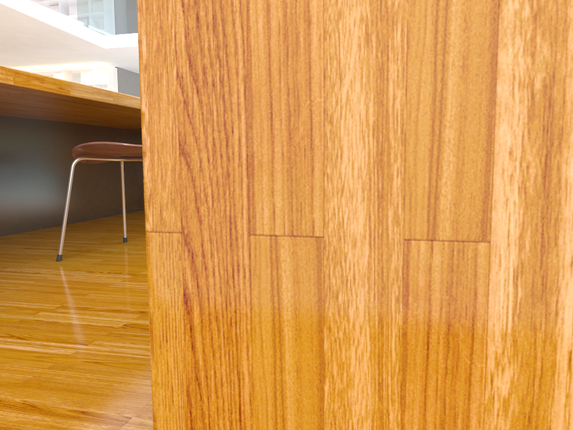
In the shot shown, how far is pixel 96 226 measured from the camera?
2633mm

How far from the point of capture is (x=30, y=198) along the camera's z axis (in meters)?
2.46

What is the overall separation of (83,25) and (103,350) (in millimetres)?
9312

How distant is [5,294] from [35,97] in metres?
0.74

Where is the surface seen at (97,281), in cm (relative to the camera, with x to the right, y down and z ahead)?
(-53, 19, 141)

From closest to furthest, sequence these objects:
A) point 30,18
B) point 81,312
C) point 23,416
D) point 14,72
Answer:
point 23,416 < point 81,312 < point 14,72 < point 30,18

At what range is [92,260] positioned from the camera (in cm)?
171

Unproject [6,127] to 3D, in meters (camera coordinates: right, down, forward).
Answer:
(-1.30, -0.41, 2.31)

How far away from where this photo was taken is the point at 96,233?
238cm

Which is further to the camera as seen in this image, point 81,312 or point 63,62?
point 63,62

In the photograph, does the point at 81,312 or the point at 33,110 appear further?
the point at 33,110

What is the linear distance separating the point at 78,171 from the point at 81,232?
54 centimetres

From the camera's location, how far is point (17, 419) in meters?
0.65

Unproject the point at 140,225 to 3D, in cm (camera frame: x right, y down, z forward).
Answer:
(-78, 6, 264)

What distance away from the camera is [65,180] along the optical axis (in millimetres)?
2708

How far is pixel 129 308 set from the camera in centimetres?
115

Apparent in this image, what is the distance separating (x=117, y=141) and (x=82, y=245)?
131cm

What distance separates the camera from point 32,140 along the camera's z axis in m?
2.47

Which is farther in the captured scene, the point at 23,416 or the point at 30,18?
the point at 30,18

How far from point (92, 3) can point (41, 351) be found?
9.38 metres

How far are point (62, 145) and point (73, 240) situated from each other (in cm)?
76

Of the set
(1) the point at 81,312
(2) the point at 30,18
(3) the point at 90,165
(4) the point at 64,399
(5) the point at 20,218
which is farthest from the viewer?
(2) the point at 30,18

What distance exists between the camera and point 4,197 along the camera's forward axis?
231cm
